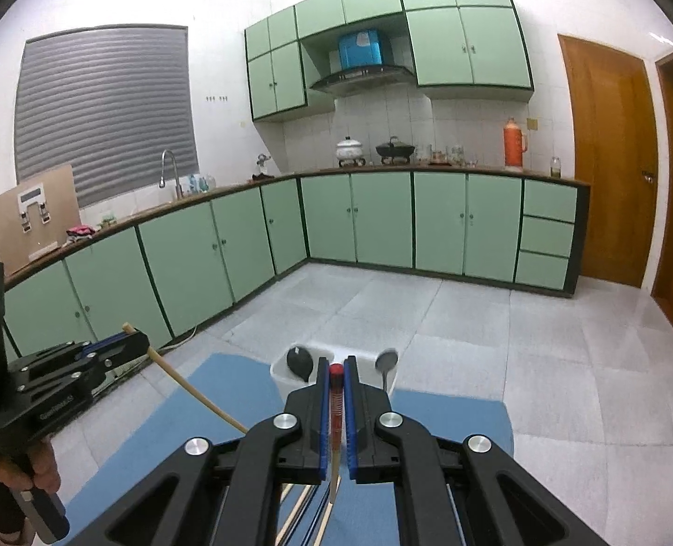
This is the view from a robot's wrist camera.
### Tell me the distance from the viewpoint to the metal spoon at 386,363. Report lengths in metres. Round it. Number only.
0.3

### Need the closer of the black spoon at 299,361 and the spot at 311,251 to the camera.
black spoon at 299,361

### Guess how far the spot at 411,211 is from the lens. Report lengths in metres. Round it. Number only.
1.9

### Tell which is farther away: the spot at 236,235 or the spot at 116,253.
spot at 236,235

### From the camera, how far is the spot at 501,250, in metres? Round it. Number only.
1.7

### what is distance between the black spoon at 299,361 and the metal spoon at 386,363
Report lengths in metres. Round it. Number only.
0.1

